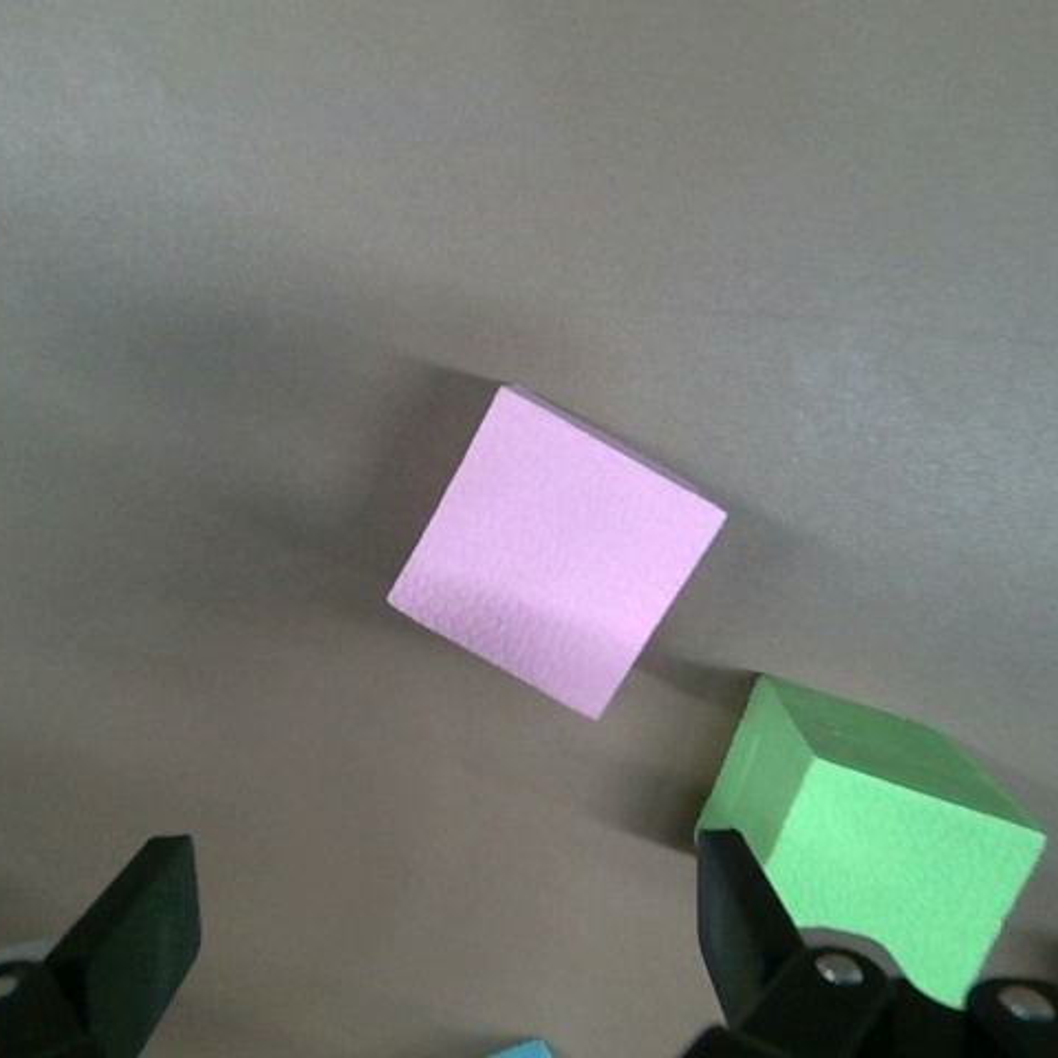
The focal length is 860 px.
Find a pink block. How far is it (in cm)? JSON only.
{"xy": [560, 545], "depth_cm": 20.1}
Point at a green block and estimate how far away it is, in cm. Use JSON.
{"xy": [884, 838], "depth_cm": 21.1}
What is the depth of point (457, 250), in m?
0.25
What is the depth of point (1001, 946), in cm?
27.4
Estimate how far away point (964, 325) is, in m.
0.24
